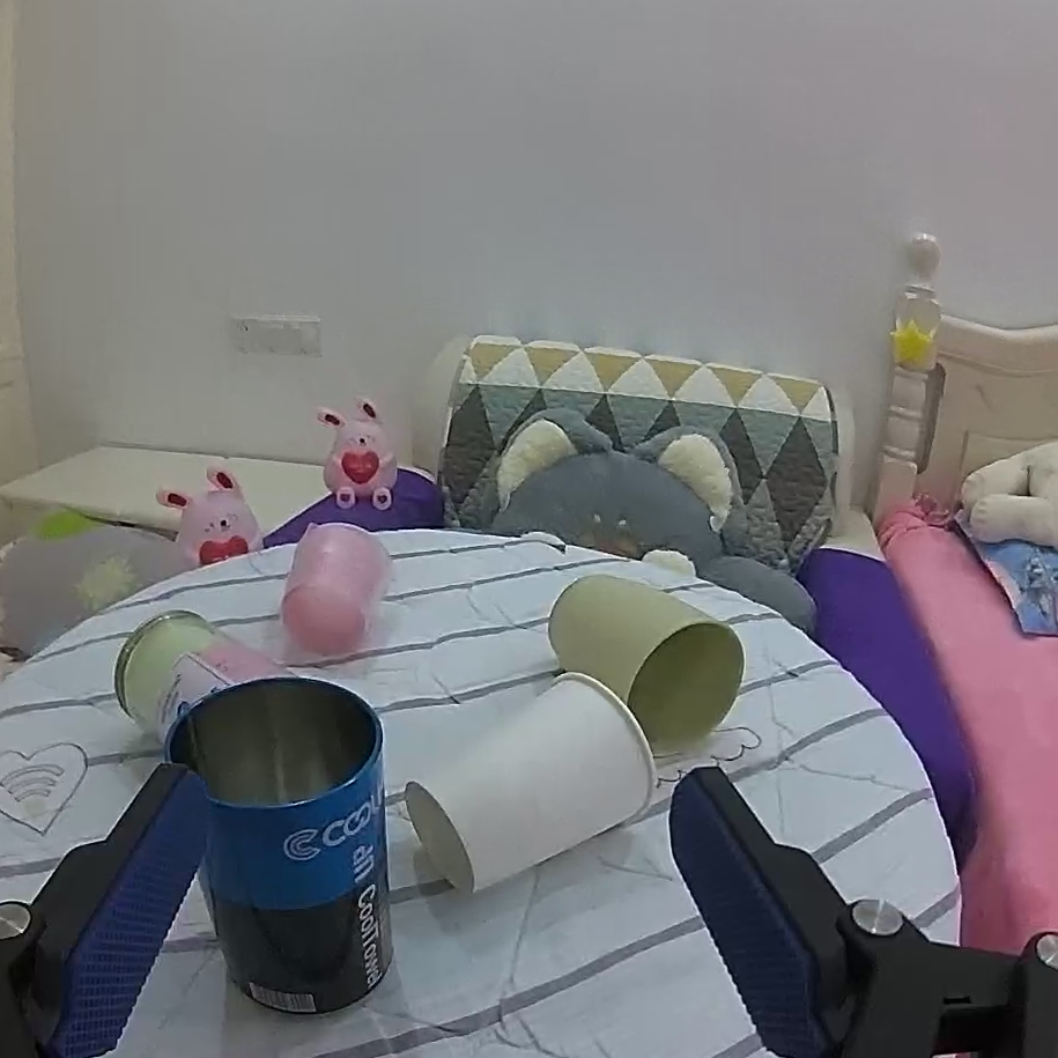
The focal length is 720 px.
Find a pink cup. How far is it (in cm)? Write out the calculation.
Pixel: (335, 592)
Edge pixels: (315, 659), (353, 525)
Size in pixels = √((353 − 315)² + (659 − 525)²) = 139 px
Physical size ≈ 8.9 cm
Depth = focal length × physical size ÷ size in pixels = 720 × 8.9 ÷ 139 = 46.1 cm
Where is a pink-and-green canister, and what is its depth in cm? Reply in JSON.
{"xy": [185, 679], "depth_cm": 30.7}
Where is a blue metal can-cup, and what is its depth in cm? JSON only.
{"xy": [295, 841], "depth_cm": 18.1}
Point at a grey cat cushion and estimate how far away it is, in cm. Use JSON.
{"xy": [613, 494], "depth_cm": 98.6}
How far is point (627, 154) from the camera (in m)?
1.037
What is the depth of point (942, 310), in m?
0.923
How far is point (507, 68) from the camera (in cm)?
103.3
